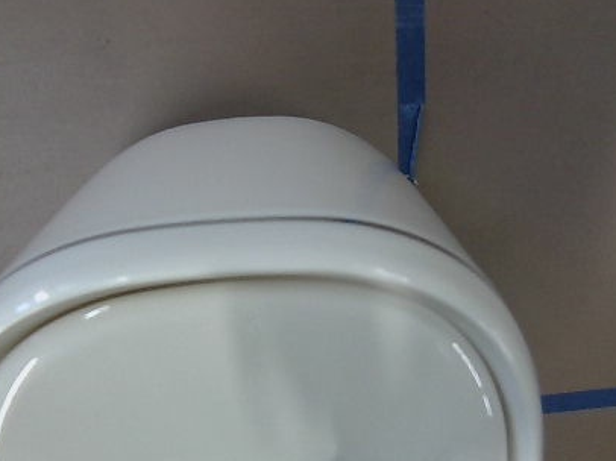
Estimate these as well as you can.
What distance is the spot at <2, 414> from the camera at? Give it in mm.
~137 mm

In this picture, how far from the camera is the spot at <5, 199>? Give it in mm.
~258 mm

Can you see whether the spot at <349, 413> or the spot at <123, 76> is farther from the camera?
the spot at <123, 76>

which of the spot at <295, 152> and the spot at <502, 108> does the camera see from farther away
the spot at <502, 108>

